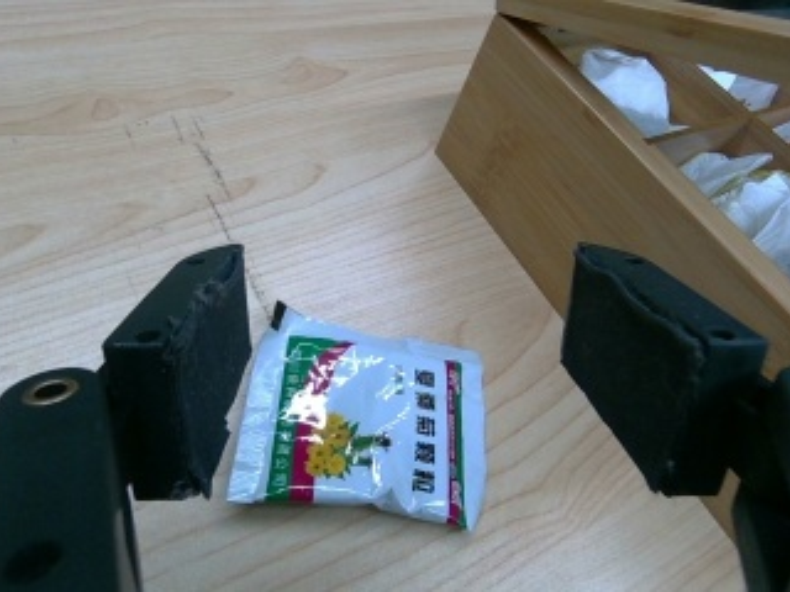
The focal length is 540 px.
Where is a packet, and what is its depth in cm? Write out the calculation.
Pixel: (364, 418)
Opposite edges: (248, 401), (483, 449)
Apparent size = sqrt((483 - 248)^2 + (449 - 401)^2) = 240 px
True size ≈ 7.9 cm
Depth = focal length * true size / apparent size = 540 * 7.9 / 240 = 17.8 cm
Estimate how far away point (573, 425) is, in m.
0.20
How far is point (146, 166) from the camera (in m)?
0.22
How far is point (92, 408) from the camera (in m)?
0.07
